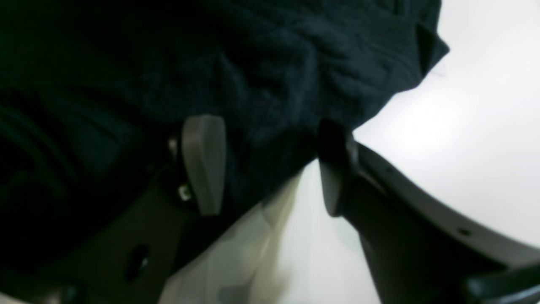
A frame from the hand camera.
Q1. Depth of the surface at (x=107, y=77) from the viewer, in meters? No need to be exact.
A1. Roughly 0.12 m

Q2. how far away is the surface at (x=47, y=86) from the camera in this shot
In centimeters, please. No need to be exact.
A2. Roughly 11 cm

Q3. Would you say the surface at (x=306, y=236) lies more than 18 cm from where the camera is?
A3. No

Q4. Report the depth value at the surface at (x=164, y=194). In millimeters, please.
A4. Roughly 77 mm

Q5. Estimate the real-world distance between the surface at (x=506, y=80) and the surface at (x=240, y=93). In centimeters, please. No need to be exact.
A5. Roughly 16 cm

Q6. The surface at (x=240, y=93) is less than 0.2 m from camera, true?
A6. Yes

